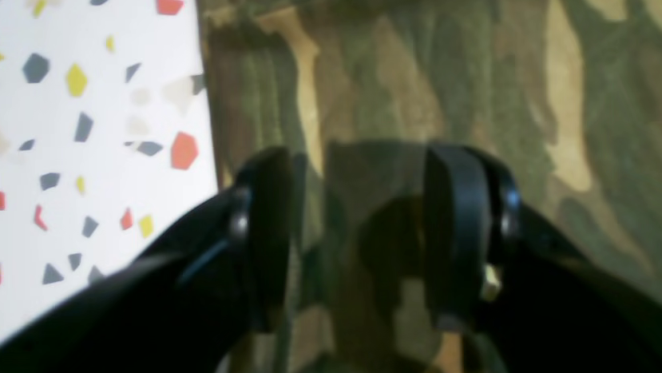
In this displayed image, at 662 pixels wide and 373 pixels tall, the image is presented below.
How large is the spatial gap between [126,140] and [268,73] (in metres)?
0.06

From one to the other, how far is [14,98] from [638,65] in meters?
0.23

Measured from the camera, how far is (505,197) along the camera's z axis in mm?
79

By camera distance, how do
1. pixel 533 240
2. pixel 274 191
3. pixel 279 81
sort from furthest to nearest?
pixel 279 81
pixel 274 191
pixel 533 240

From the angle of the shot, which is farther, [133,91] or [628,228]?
[133,91]

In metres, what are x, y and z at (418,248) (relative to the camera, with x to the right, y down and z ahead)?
(0.025, 0.018, 0.120)

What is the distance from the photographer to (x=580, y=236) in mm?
104

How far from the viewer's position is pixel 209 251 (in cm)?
8.3

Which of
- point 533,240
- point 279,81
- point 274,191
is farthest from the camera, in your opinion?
point 279,81

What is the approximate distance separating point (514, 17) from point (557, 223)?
6.0 centimetres

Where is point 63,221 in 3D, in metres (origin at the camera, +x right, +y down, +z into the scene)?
(-0.102, 0.014, 0.175)

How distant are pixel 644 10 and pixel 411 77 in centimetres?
6.3

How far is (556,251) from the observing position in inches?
2.92

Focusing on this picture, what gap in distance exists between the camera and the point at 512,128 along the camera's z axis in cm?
11.7

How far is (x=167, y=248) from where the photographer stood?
0.275 feet

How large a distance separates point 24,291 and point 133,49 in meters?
0.10

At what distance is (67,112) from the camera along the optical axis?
0.18m

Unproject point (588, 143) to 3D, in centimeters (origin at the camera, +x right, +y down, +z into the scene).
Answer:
(6.7, -1.1, 10.8)

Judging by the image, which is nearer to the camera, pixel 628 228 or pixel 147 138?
pixel 628 228

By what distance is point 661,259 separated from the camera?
0.317 feet

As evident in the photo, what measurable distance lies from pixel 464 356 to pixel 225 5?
14.0cm

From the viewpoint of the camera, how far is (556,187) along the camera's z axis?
10.9 centimetres

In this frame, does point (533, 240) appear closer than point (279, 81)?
Yes
